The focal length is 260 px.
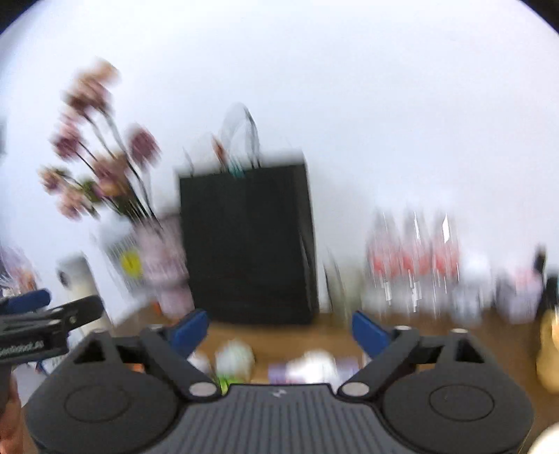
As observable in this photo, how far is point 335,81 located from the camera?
40.4 cm

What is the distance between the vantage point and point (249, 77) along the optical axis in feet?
1.44

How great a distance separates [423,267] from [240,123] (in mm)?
454

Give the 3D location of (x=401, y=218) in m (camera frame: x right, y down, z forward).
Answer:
(0.233, -0.065, 0.462)

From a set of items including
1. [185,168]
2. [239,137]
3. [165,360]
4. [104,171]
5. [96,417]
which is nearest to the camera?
[96,417]

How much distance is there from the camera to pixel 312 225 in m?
0.47

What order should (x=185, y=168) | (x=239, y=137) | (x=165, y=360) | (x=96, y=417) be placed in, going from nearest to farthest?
(x=96, y=417) → (x=165, y=360) → (x=239, y=137) → (x=185, y=168)

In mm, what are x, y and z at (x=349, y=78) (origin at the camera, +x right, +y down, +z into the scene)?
(128, -325, 394)

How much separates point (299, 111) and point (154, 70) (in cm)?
39.6

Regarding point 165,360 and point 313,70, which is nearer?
point 165,360

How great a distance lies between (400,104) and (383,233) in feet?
0.82

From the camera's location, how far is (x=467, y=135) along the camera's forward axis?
1.197 feet

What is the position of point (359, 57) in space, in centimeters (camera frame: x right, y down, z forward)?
(14.9, -36.8, 37.2)

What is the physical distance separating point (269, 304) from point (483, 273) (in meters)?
0.42

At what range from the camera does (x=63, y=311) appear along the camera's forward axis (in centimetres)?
13.1

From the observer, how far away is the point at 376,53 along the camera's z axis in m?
0.36

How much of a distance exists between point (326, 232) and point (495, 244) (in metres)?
0.38

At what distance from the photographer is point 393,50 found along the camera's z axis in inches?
13.63

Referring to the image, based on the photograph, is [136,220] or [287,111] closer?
[287,111]

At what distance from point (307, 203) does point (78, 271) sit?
0.41 metres

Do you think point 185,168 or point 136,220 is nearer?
point 136,220

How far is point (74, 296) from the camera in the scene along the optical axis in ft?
1.08

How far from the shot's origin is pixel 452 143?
381mm
